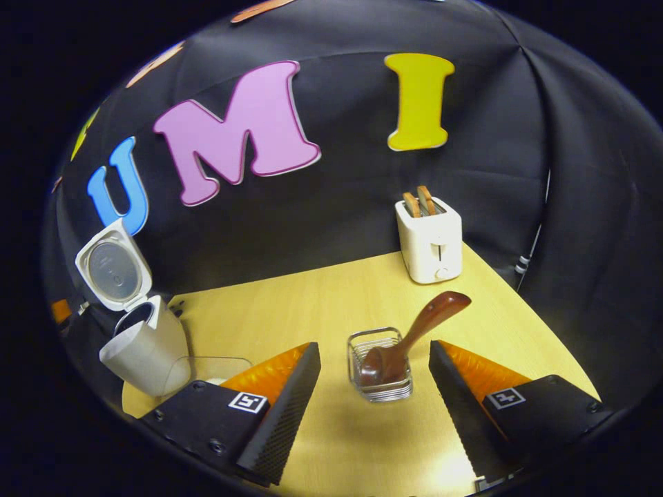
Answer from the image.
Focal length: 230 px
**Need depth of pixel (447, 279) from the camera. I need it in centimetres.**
44.3 centimetres.

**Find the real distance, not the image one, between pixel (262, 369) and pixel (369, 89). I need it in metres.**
0.529 metres.

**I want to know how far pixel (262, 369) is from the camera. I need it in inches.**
4.1 inches.

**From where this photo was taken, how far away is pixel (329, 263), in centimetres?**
64.8 centimetres.

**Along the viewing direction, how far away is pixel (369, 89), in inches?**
13.7 inches.

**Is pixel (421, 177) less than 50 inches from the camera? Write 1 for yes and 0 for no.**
1

